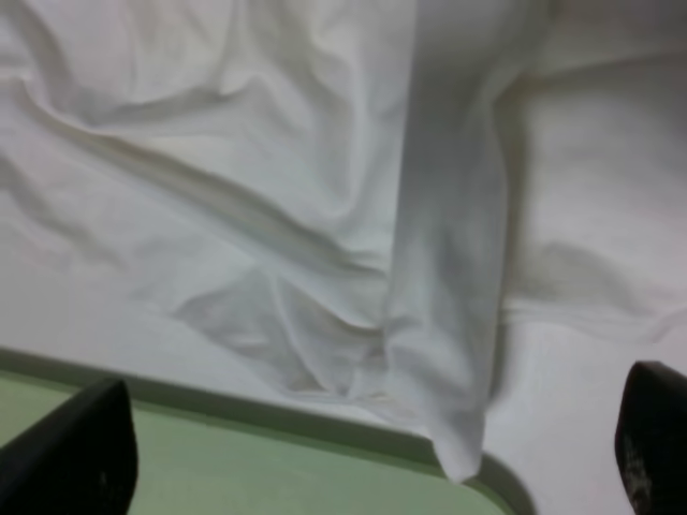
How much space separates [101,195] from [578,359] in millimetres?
216

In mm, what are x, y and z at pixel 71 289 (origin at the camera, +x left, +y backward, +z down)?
(134, -317, 13)

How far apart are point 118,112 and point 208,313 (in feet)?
0.31

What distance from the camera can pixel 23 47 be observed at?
0.28 m

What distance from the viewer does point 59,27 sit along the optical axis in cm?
27.3

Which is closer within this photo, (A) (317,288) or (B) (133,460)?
(B) (133,460)

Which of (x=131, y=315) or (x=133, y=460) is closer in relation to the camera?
(x=133, y=460)

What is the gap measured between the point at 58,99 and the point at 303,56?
0.361ft

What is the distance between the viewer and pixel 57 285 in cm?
31.8

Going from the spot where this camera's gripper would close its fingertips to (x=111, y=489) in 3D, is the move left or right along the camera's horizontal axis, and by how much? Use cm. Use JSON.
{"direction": "left", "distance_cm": 4.1}

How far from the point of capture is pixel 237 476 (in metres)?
0.31

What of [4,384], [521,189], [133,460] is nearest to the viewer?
[133,460]

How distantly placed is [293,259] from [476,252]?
77 mm

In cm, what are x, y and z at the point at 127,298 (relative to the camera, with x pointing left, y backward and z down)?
(10.5, -30.9, 1.7)

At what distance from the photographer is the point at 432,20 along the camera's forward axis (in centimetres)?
21.8

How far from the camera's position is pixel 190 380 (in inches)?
12.40

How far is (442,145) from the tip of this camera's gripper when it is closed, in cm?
13.2

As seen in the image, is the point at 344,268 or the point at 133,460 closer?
the point at 133,460

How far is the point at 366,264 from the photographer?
0.26 metres

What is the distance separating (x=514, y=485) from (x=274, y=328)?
0.12 m

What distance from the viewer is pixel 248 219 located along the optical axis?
0.899ft

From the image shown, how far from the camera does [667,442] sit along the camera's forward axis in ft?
0.32

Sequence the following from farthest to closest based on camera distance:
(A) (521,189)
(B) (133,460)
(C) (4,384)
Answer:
(C) (4,384), (A) (521,189), (B) (133,460)

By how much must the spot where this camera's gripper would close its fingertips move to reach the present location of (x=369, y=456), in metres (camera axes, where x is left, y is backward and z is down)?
(-0.006, -0.169, 0.057)

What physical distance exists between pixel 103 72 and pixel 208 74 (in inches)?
1.87

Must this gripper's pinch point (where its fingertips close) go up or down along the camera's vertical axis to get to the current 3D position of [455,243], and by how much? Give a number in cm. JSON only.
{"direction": "up", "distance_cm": 3.7}

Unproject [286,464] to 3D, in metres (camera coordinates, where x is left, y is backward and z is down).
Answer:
(0.029, -0.301, 0.093)
